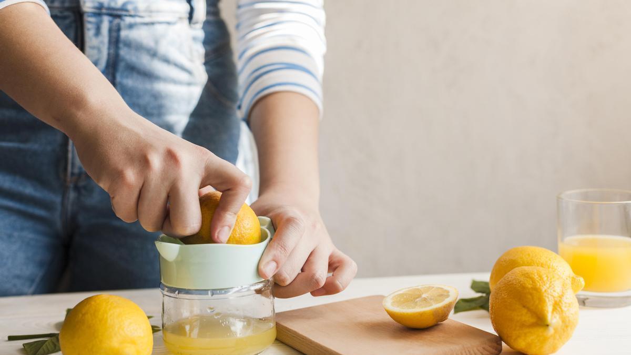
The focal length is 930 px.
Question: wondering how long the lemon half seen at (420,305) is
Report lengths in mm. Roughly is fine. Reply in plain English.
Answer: It's 63 mm long.

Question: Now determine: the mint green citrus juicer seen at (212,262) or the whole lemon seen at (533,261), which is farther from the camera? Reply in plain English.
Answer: Probably the whole lemon.

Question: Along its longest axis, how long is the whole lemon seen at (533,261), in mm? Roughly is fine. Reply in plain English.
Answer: close to 81 mm

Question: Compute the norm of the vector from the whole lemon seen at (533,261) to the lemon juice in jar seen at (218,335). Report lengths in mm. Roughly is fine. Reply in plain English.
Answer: I get 303 mm.

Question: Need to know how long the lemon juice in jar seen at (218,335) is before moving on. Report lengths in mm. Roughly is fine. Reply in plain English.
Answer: Probably 91 mm.

